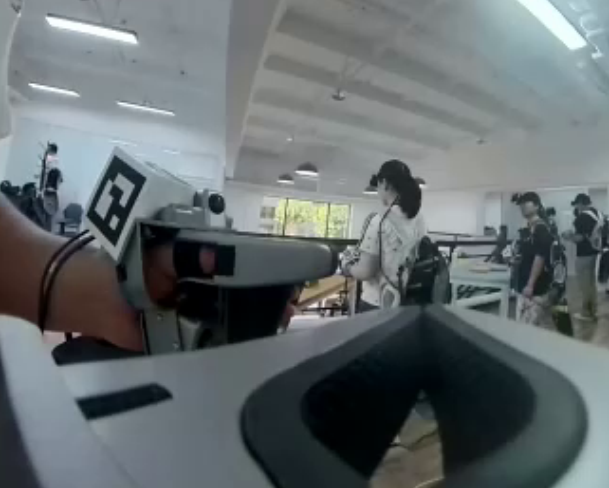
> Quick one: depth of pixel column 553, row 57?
about 208.7 centimeters
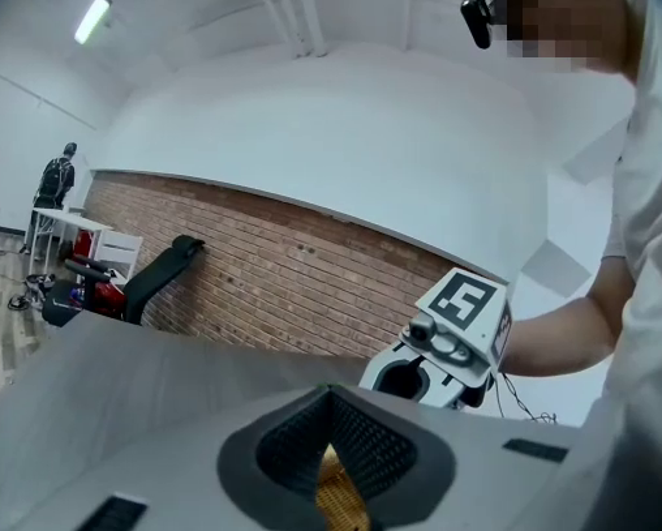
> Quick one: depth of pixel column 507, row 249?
about 86.1 centimeters
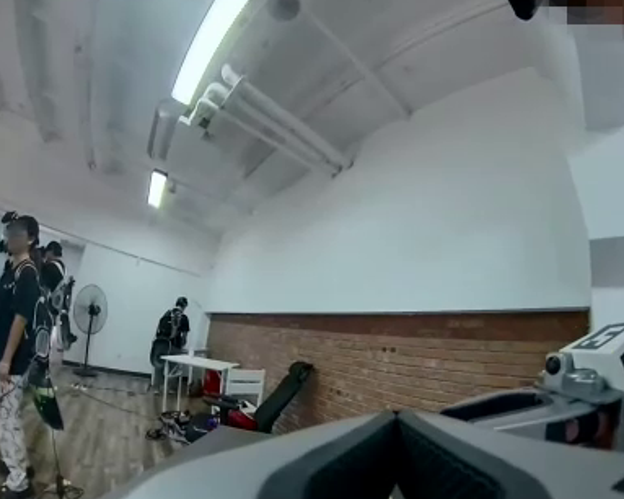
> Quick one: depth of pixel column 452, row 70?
about 146.0 centimeters
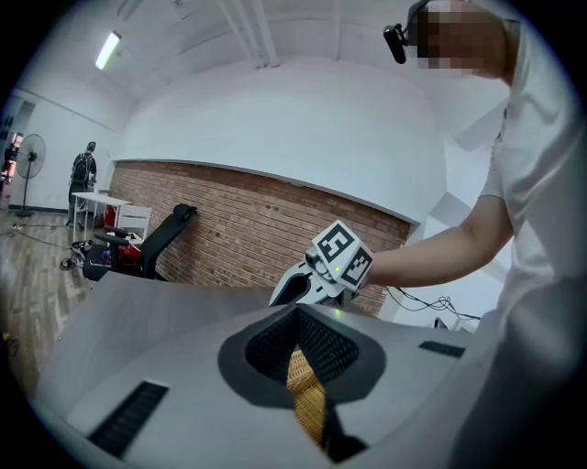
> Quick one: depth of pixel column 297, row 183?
about 99.9 centimeters
